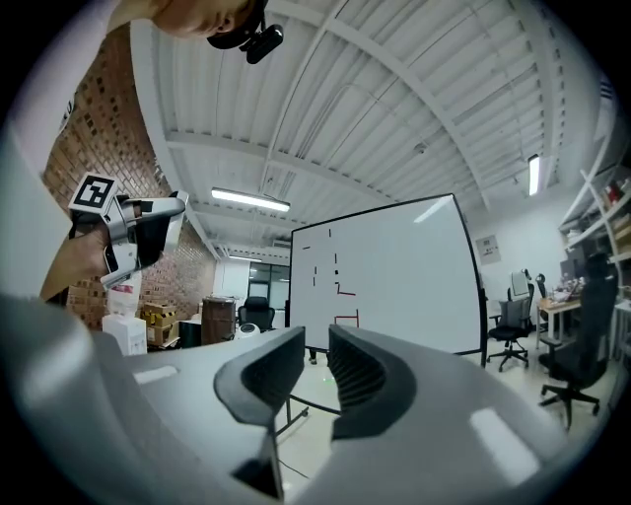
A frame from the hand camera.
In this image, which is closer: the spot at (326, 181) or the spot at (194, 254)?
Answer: spot at (326, 181)
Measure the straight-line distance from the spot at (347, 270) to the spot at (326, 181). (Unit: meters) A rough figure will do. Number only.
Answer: 1.6
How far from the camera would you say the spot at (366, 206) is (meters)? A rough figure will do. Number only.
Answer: 2.9
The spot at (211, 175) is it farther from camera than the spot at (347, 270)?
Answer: yes
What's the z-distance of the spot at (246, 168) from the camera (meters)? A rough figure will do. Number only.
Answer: 1.9
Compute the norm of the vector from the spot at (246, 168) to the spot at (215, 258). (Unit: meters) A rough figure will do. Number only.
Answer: 3.1
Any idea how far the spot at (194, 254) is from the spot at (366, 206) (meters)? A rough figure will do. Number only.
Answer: 4.0
